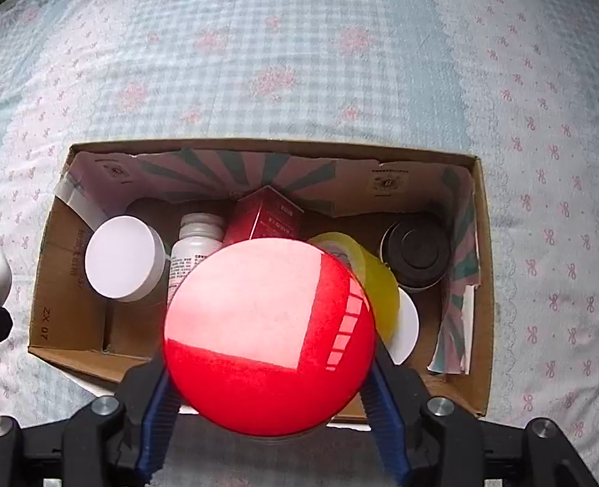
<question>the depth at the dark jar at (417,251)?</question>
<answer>244 millimetres</answer>
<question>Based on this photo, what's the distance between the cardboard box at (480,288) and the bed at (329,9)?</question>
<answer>337 millimetres</answer>
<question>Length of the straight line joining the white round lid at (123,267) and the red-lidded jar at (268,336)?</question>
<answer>200 millimetres</answer>
